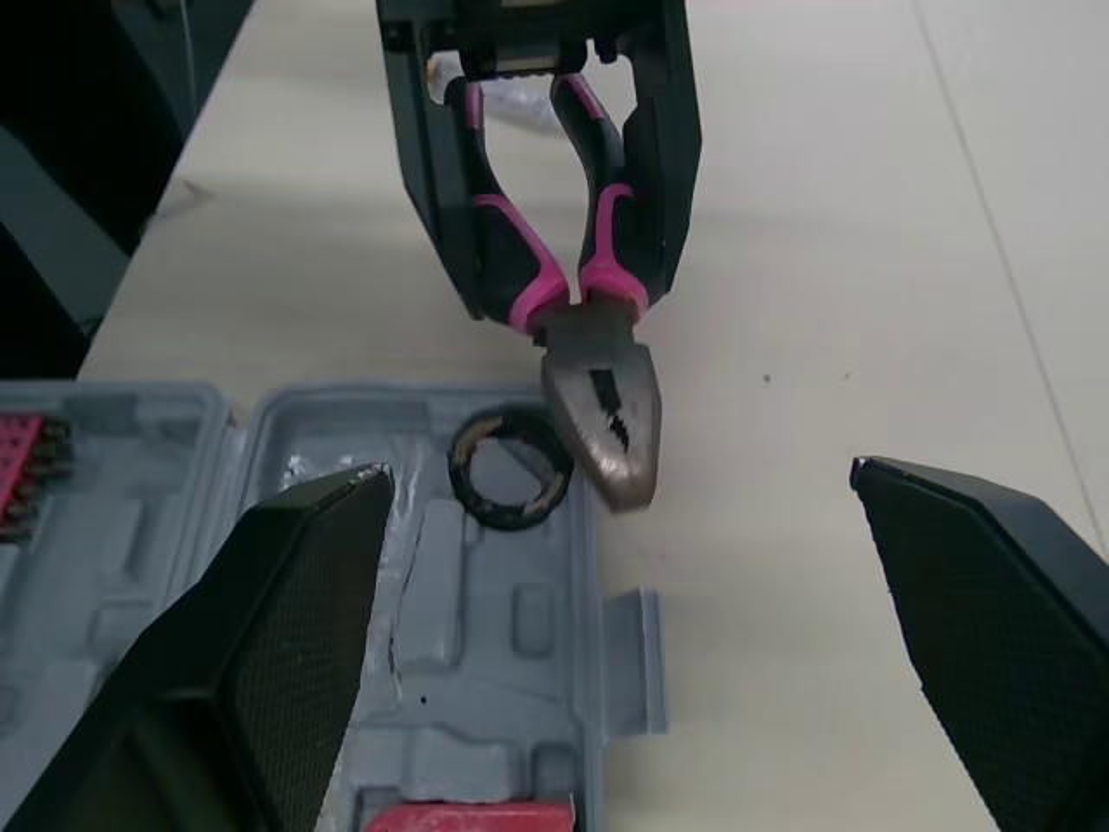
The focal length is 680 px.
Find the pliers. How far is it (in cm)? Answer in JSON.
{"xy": [598, 373], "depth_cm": 16.2}
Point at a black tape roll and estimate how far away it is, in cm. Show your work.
Pixel: (525, 425)
Edges: (474, 417), (543, 521)
Apparent span = √((543 - 474)² + (521 - 417)²) = 125 px
Actual span ≈ 4.6 cm
Distance = focal length × actual span / apparent span = 680 × 4.6 / 125 = 25.0 cm
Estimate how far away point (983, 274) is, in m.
0.32
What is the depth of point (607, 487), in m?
0.16
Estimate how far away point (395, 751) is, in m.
0.20
